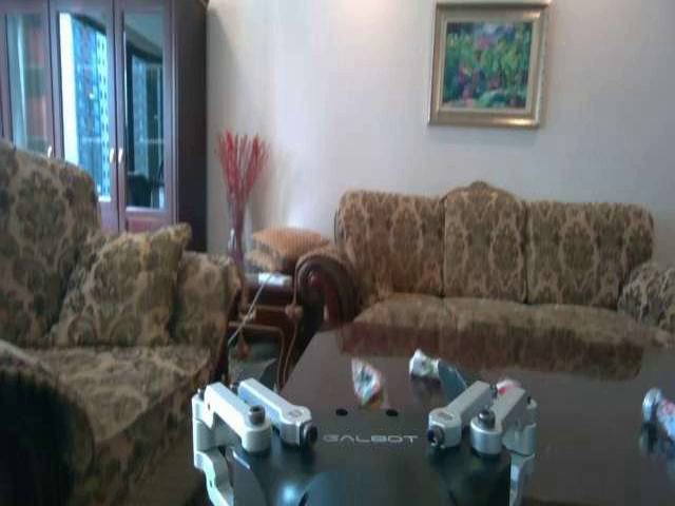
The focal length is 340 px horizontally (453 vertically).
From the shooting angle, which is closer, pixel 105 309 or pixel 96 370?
pixel 96 370

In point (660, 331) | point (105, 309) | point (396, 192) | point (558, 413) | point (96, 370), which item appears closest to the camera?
point (558, 413)

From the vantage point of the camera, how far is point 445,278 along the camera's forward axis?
7.554 ft

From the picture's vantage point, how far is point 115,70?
2.49 m

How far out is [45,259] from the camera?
4.125 ft

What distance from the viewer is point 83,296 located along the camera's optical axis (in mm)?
1260

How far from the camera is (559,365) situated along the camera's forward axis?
1.08 m

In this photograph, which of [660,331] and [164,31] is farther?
[164,31]

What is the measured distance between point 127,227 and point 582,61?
3.40 metres

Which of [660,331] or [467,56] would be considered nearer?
[660,331]

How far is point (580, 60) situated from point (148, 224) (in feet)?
10.59

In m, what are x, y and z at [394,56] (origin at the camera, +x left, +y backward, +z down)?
(-0.414, -2.615, -1.138)

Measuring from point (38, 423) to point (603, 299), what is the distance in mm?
2684

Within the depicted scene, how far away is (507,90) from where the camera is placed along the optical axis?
250.0 centimetres

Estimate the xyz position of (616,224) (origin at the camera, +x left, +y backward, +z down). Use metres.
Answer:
(-1.759, -2.166, -0.147)

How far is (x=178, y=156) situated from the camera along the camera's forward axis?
2.49 m

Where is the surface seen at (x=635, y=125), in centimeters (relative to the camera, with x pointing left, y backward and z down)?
(-208.2, -240.3, -68.1)

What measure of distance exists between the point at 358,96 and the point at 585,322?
188.2 cm

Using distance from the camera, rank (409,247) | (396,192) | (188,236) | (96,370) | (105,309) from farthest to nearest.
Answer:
(396,192)
(409,247)
(188,236)
(105,309)
(96,370)

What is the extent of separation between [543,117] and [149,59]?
2893 millimetres

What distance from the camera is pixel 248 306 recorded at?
6.515 feet

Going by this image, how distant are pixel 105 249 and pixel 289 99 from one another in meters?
1.76

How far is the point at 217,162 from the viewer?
9.372 feet
